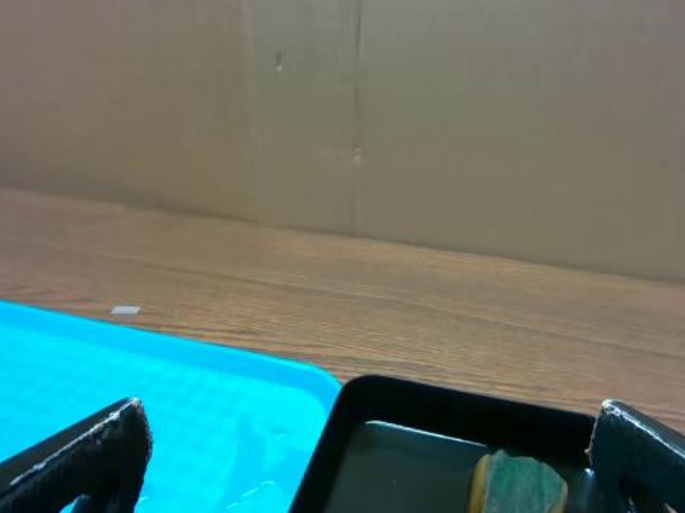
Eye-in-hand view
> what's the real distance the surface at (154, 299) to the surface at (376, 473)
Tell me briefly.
Straight line: 12.2 in.
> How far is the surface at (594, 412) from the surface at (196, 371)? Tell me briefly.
~12.6 in
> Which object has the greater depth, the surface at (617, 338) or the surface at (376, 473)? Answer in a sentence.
The farther one is the surface at (617, 338).
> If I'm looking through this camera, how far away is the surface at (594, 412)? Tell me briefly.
13.8 in, roughly.
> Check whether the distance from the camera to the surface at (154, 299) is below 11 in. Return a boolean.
False
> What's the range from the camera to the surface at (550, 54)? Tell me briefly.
19.4 in.
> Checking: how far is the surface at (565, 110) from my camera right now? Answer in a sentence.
It's 20.2 in away.
